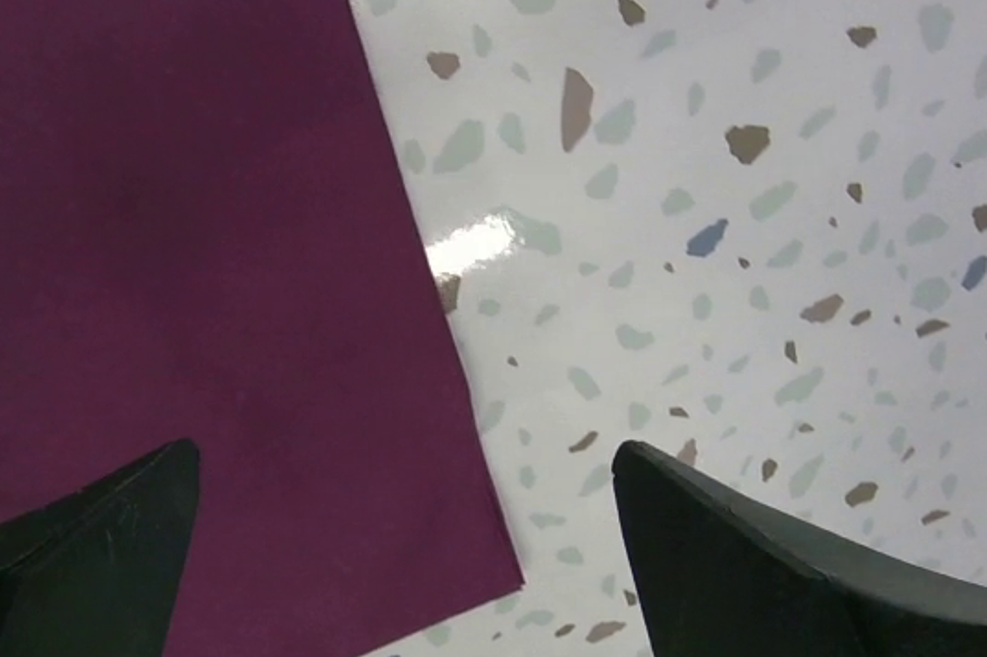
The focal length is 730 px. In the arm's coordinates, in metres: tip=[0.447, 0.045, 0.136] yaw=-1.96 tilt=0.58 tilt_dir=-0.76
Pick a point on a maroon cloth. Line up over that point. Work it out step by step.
Maroon cloth: at (113, 223)
Where the gripper would land: (332, 314)
Offset right in the picture ≈ -0.069 m
Offset up in the picture ≈ 0.036 m
Picture right, in the arm's axes = (cos(yaw), sin(yaw)) = (cos(-1.96), sin(-1.96)) = (-0.379, -0.925)
Picture up, in the arm's axes = (-sin(yaw), cos(yaw)) = (0.925, -0.379)
Move = offset right * picture right + offset up * picture up = -0.069 * (-0.379, -0.925) + 0.036 * (0.925, -0.379) = (0.059, 0.050) m
Target = tip + move = (0.447, 0.045) + (0.059, 0.050) = (0.506, 0.095) m
Length of the move = sqrt(0.059^2 + 0.050^2) = 0.077 m
Lined up before the move (within 0.02 m)? 0.077 >= 0.02, so no
